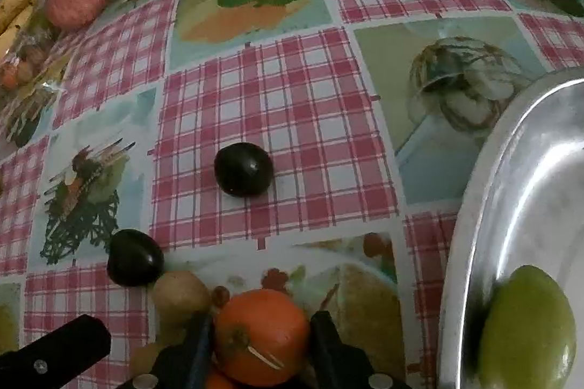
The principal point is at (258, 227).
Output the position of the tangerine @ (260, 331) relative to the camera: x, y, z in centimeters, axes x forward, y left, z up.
(10.4, -0.1, -3.1)

